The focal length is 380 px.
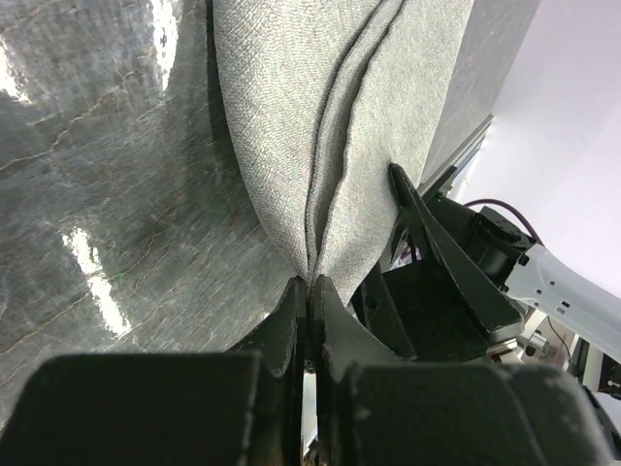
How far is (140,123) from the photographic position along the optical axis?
0.110 meters

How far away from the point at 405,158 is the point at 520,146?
1.828ft

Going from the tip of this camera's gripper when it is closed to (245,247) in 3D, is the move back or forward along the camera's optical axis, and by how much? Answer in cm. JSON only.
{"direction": "forward", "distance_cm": 4.4}

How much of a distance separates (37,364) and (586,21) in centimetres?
74.4

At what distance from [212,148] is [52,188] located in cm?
5.5

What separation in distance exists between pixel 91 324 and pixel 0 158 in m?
0.068

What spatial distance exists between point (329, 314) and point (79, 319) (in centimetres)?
8.8

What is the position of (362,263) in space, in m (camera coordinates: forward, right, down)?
(0.214, 0.026, 0.016)

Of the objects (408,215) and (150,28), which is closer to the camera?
(150,28)

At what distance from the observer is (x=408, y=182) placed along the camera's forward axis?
0.792 ft

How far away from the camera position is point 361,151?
0.210 m

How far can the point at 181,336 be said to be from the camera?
0.605 feet

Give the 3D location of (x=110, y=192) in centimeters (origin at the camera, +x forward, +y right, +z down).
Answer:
(11.3, -6.2, -1.3)

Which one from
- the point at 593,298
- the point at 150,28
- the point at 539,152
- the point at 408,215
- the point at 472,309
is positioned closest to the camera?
the point at 150,28

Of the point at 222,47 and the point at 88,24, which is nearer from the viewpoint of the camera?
the point at 88,24

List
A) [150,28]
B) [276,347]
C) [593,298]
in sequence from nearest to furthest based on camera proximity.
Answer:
1. [276,347]
2. [150,28]
3. [593,298]

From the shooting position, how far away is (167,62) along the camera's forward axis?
0.353 feet

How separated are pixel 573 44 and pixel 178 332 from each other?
0.697m

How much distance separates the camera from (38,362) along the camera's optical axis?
0.121m

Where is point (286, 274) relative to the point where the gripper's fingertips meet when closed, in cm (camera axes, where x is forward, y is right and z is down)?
(10.7, -1.8, 0.8)

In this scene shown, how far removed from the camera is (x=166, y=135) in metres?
0.120

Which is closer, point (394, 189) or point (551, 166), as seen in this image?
point (394, 189)

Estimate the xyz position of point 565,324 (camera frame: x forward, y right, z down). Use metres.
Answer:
(0.438, 0.290, 0.105)

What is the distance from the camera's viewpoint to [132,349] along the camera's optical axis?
15.8 cm

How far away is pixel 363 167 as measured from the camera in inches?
8.51

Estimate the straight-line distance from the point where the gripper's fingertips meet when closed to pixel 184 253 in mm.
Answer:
54

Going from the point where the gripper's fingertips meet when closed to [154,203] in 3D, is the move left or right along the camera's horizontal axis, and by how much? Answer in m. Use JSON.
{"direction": "left", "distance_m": 0.053}
